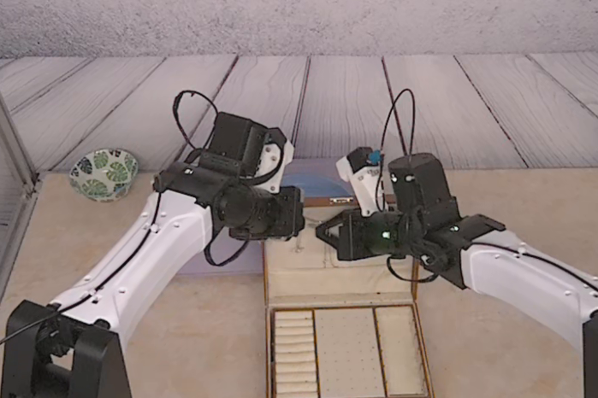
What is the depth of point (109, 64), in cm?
109.5
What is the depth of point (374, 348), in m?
0.923
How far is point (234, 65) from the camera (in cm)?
109.3
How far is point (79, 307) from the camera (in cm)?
52.6
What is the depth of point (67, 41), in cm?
105.7
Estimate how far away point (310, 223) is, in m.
0.922
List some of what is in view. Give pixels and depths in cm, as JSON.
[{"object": "green leaf pattern bowl", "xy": [103, 173], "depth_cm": 121.8}]
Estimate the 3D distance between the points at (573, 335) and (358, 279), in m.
0.429
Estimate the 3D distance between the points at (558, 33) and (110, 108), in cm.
77.5
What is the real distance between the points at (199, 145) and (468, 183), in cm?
51.6
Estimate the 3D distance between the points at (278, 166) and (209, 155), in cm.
9.3
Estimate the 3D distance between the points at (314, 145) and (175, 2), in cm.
36.6
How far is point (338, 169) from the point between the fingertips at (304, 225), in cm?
9.5
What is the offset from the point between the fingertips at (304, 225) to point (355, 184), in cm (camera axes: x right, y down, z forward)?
6.7, -5.5, -4.9
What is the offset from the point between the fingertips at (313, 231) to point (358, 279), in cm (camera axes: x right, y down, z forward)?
7.0, 7.4, 5.1
